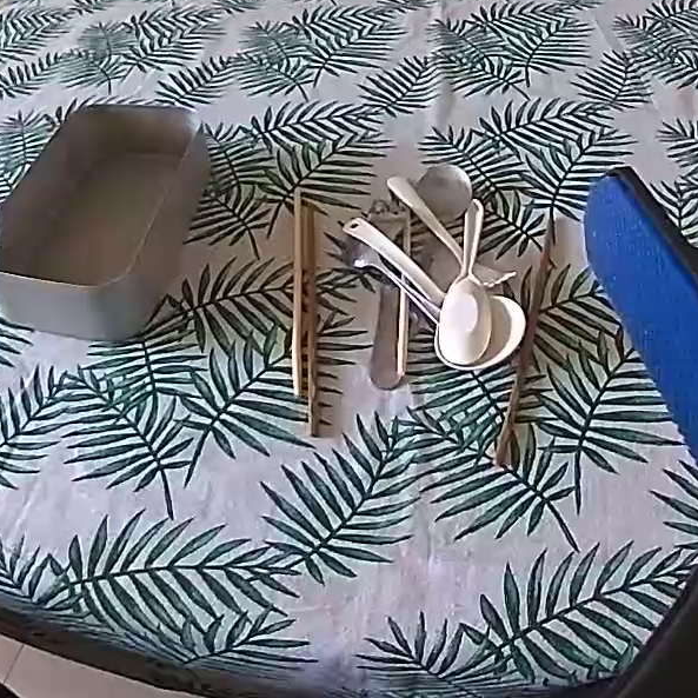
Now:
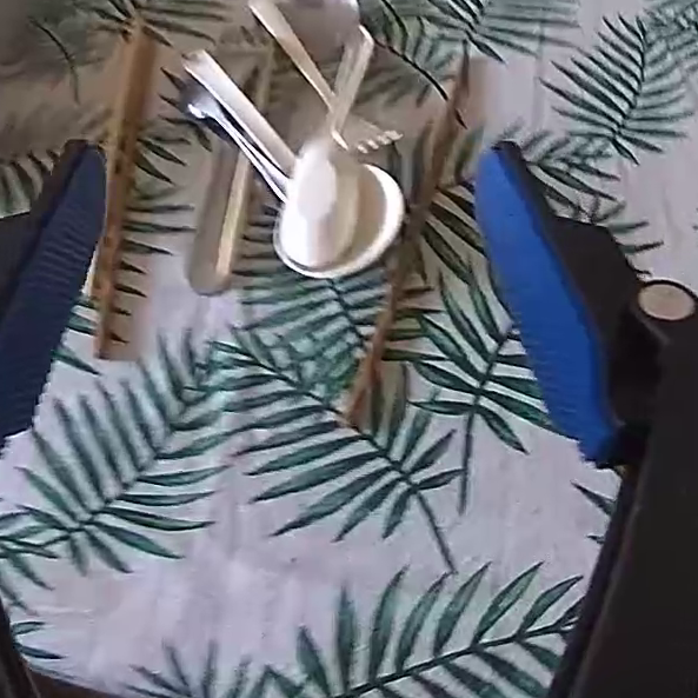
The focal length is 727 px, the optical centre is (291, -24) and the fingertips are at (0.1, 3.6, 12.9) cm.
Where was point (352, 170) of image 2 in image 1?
[485, 299]
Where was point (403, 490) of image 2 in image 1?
[538, 502]
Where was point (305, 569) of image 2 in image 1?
[479, 558]
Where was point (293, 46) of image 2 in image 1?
[425, 214]
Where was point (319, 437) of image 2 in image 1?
[478, 474]
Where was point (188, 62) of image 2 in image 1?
[347, 227]
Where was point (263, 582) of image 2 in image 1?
[452, 570]
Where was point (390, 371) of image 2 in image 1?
[521, 429]
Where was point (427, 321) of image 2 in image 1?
[542, 396]
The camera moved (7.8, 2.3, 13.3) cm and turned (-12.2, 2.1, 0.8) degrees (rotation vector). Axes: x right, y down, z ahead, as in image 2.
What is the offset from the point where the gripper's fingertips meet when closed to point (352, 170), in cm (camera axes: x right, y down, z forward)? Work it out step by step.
Same point in image 1: (485, 299)
Lens distortion: too large to triangulate
Depth ≈ 29.7 cm
Right of the camera ≈ 2.6 cm
Down from the camera ≈ 8.1 cm
Offset = (right, down, depth) − fingertips = (2.6, 8.1, 29.7) − (0.1, 3.6, 12.9) = (2.5, 4.5, 16.8) cm
Between the fingers? no
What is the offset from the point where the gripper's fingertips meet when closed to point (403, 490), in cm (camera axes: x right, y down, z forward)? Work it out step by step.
Same point in image 1: (538, 502)
Lens distortion: too large to triangulate
Depth ≈ 20.0 cm
Right of the camera ≈ 3.8 cm
Down from the camera ≈ 17.5 cm
Offset = (right, down, depth) − fingertips = (3.8, 17.5, 20.0) − (0.1, 3.6, 12.9) = (3.7, 13.9, 7.1) cm
Between the fingers? no
